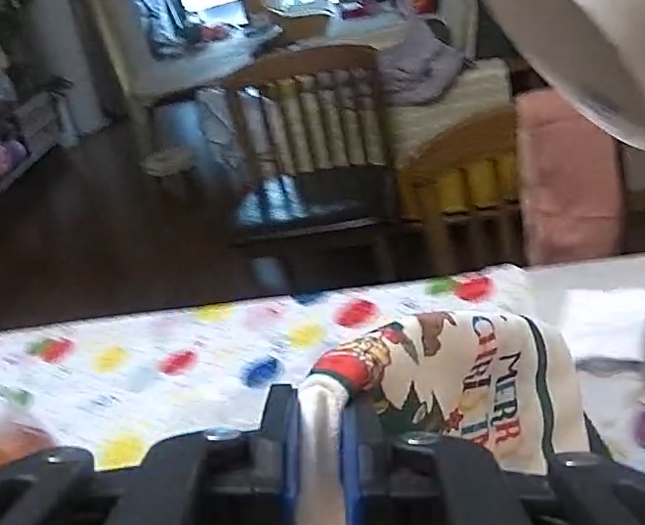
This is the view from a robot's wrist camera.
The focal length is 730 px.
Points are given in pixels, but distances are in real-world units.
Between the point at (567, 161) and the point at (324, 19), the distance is 3.52 m.
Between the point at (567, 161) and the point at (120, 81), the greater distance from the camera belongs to the point at (120, 81).
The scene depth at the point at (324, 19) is 4.32 m.
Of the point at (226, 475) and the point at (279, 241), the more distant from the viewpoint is the point at (279, 241).
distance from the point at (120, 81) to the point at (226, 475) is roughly 5.13 m
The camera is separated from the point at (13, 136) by 4.06 m.
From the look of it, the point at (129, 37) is 4.91 m from the camera.
